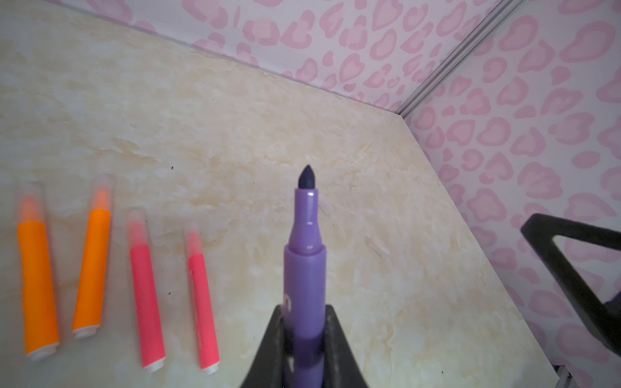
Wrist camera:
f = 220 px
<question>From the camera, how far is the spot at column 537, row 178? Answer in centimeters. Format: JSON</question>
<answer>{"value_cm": 51.9}</answer>
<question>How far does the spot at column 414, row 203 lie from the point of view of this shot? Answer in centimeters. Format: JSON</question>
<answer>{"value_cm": 50.7}</answer>
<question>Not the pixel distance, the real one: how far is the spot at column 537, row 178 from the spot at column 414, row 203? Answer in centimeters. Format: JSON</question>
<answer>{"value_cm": 30.4}</answer>
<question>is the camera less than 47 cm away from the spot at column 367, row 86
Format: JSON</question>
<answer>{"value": false}</answer>
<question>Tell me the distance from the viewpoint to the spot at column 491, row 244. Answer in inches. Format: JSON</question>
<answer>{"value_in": 23.3}</answer>
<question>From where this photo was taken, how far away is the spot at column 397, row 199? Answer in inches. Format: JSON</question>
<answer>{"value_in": 18.9}</answer>
